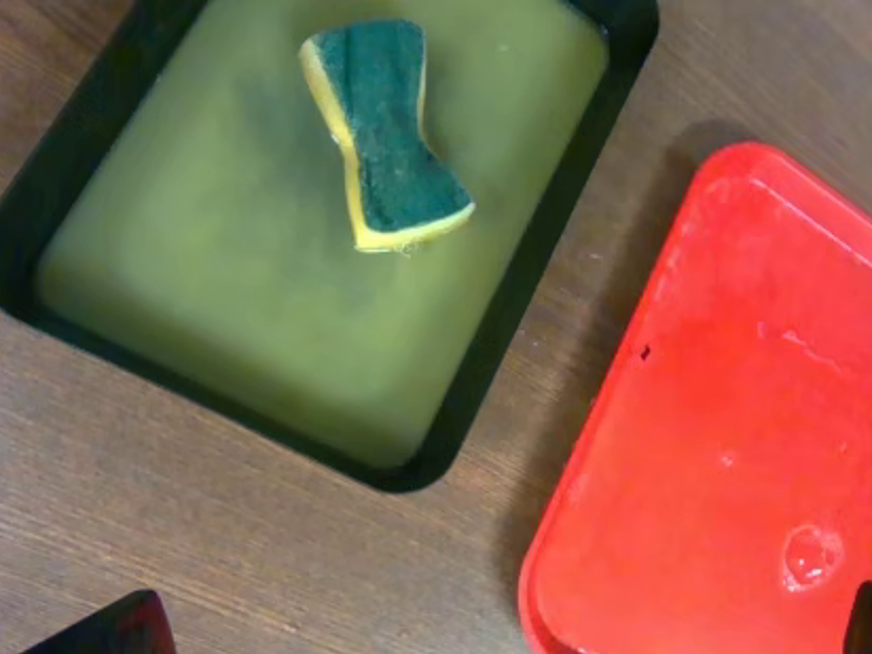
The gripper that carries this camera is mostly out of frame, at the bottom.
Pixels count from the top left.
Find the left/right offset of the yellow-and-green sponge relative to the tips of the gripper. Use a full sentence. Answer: Measured left/right from the fingertips, the yellow-and-green sponge sits 63 millimetres left.
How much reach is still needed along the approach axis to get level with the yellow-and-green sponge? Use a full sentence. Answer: The approach depth from the fingertips to the yellow-and-green sponge is about 251 millimetres.
